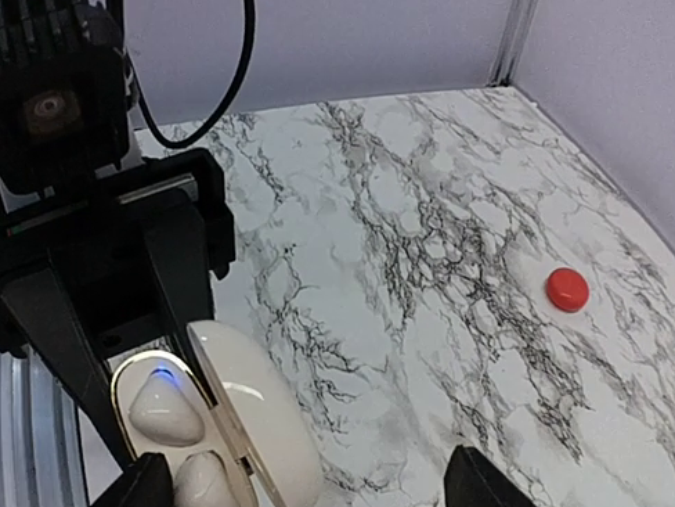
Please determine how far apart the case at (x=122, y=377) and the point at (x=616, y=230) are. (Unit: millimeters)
612

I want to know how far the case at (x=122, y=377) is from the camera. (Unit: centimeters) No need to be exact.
11

